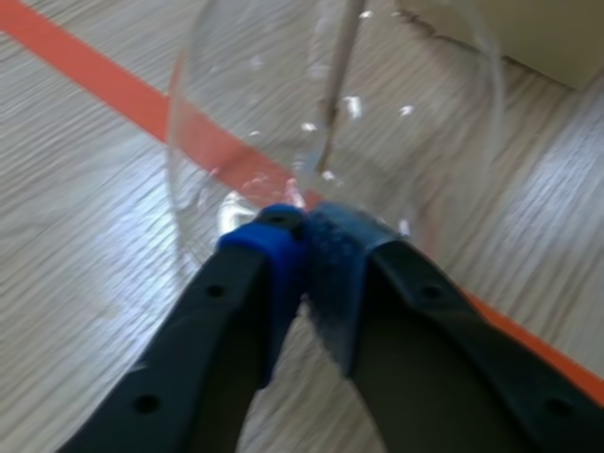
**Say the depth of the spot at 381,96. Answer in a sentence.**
The distance from the camera to the spot at 381,96 is 13.6 centimeters.

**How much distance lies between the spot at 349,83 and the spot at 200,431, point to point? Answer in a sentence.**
The spot at 200,431 lies at a distance from the spot at 349,83 of about 9.0 centimeters.

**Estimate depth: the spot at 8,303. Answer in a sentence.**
The spot at 8,303 has a depth from the camera of 17.5 centimeters.

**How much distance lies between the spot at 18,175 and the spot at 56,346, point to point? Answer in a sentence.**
The actual distance between the spot at 18,175 and the spot at 56,346 is close to 7.1 centimeters.

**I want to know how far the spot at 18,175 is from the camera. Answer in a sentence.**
The distance between the lens and the spot at 18,175 is 20.3 centimeters.

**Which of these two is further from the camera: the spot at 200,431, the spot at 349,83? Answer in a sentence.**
From the camera's viewpoint, the farther of the spot at 200,431 and the spot at 349,83 is the spot at 349,83.

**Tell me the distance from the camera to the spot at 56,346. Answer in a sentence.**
The camera sees the spot at 56,346 at a depth of 17.0 centimeters.

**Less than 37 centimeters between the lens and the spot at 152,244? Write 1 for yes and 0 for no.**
1

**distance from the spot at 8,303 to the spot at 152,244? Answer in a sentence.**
The direct distance between the spot at 8,303 and the spot at 152,244 works out to 4.9 centimeters.

